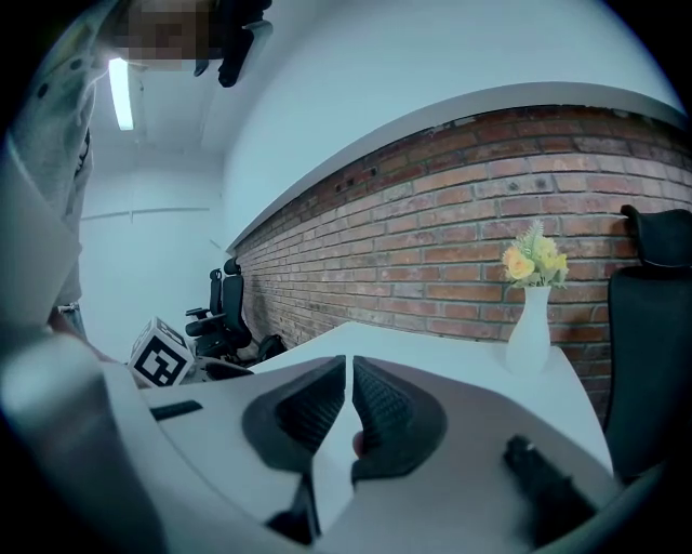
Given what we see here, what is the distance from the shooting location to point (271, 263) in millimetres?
1313

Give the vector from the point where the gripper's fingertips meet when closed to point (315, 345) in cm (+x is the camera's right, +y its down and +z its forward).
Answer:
(-11.1, 19.4, 45.7)

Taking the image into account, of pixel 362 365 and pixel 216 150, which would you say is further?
pixel 216 150

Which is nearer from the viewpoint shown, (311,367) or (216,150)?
(311,367)

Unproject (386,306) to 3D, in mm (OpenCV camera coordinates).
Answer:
(154, 115, 632)

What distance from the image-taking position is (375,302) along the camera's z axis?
66.3 cm

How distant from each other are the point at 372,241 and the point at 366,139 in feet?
1.22

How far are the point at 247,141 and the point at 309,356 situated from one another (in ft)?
6.49

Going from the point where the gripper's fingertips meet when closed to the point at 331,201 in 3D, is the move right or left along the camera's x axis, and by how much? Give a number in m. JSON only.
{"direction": "left", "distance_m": 0.072}

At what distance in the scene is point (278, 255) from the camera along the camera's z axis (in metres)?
1.21

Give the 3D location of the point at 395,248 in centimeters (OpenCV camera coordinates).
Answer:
(17.3, -10.7, 57.5)

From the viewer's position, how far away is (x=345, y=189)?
0.69 metres

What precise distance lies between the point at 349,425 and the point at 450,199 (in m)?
0.62

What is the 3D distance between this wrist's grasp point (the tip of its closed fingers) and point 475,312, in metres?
0.51

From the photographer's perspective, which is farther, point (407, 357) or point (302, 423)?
point (407, 357)

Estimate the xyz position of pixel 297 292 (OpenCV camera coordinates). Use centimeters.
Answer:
(-33.6, 10.1, 107.7)

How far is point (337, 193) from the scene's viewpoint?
28.21 inches

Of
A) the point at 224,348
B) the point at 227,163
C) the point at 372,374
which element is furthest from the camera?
the point at 227,163

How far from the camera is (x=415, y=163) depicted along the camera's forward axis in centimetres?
46.9

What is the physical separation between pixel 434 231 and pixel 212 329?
2450 millimetres

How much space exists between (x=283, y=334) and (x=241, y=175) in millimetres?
1610

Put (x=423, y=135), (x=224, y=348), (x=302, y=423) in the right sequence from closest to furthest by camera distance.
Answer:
1. (x=302, y=423)
2. (x=423, y=135)
3. (x=224, y=348)

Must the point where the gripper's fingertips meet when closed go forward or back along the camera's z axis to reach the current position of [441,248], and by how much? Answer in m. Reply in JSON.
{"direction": "forward", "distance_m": 0.361}

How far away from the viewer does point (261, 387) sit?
0.06m

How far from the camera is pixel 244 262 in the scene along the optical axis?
6.262ft

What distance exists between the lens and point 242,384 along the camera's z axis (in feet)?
0.21

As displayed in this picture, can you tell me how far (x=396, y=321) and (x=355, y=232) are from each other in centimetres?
40.7
